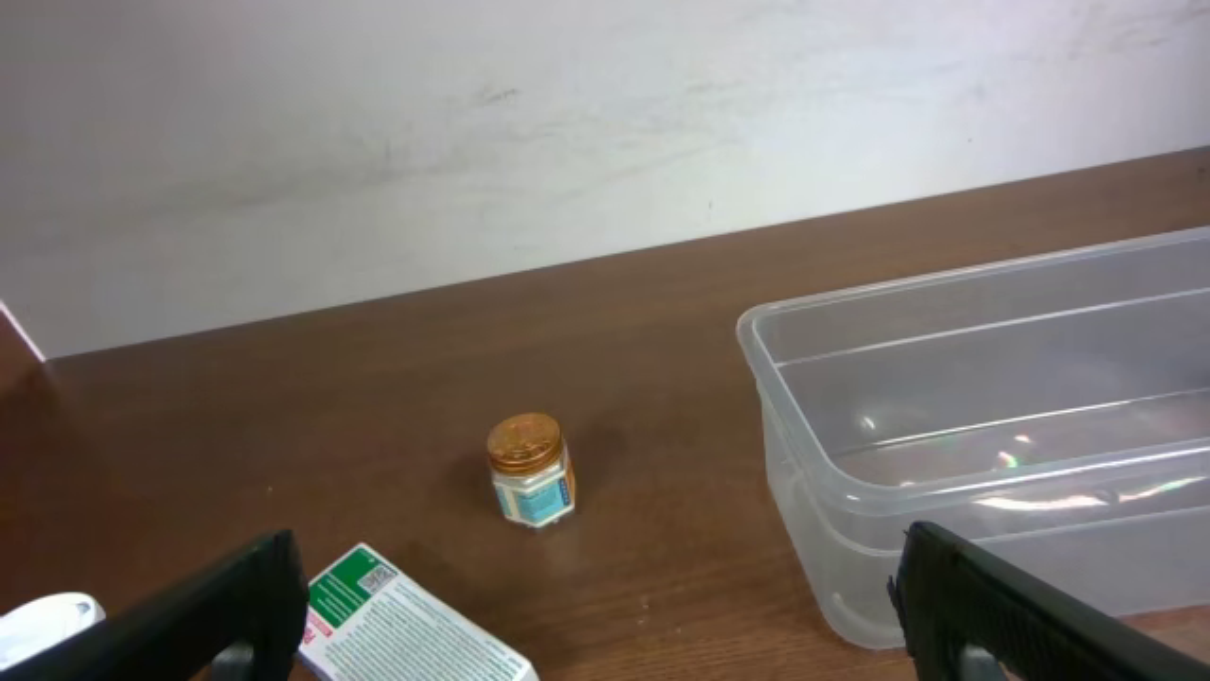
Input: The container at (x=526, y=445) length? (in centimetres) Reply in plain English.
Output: It's 6 centimeters long.
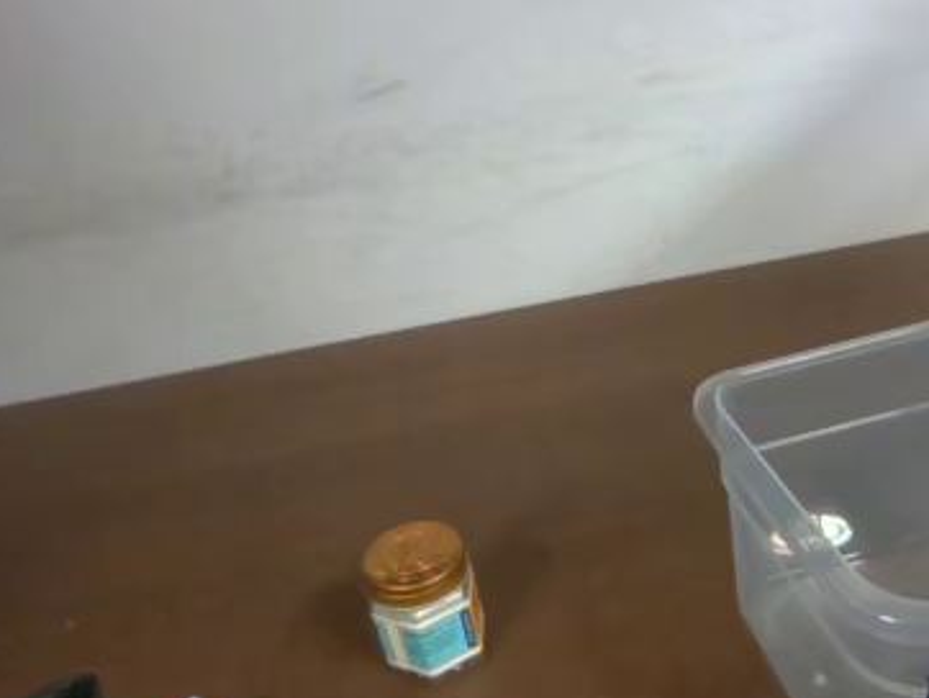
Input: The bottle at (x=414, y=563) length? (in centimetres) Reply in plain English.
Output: It's 6 centimeters long.
